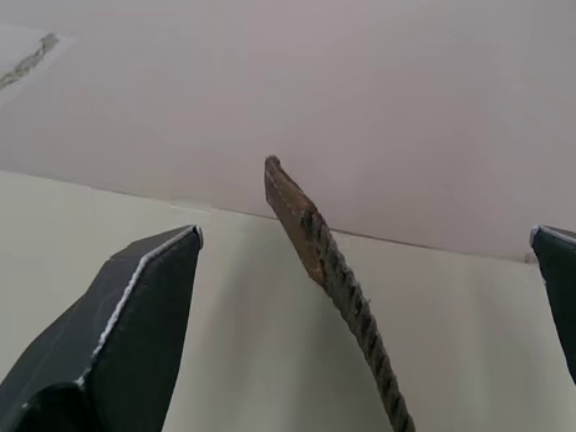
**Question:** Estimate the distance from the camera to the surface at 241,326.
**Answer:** 0.144 m

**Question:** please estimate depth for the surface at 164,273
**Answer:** 0.081 m

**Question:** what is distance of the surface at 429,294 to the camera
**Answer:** 0.146 m

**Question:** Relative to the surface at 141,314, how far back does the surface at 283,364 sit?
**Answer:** 0.066 m

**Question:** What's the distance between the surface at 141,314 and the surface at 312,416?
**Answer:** 0.074 m

